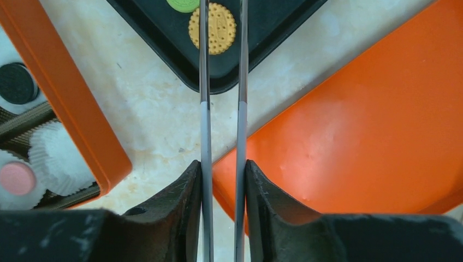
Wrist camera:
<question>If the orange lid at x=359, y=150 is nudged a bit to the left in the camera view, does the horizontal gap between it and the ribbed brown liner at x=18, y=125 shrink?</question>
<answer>Yes.</answer>
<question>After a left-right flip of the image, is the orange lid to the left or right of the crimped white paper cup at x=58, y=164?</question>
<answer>Left.</answer>
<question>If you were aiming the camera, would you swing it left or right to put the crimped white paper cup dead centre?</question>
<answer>Left.</answer>
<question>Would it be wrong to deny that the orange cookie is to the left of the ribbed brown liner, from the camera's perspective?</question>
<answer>No.</answer>
